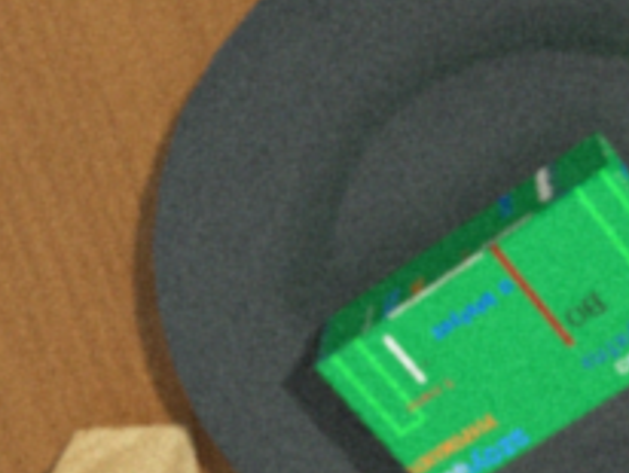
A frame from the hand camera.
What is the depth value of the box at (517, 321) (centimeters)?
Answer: Approximately 21.9 cm.
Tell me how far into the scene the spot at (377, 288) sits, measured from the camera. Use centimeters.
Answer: 24.1 cm from the camera.
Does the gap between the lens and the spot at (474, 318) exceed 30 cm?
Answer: No
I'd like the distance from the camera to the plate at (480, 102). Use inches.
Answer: Its depth is about 9.0 in.
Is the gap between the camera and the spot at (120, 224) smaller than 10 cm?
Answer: No
